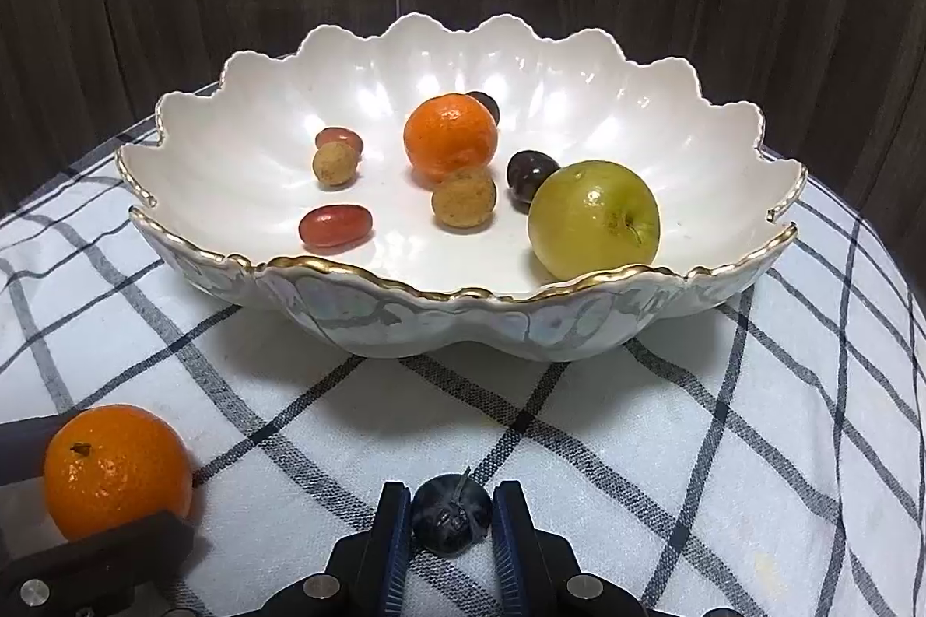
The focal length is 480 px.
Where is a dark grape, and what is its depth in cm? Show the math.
Position in the image: (452, 512)
Opposite edges: (448, 473), (454, 556)
Size in the image = √((454 - 448)² + (556 - 473)²) = 83 px
Actual size ≈ 2.2 cm
Depth = focal length × actual size / size in the image = 480 × 2.2 / 83 = 12.7 cm
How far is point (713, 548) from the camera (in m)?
0.12
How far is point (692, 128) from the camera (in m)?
0.20
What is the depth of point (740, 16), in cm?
42.3
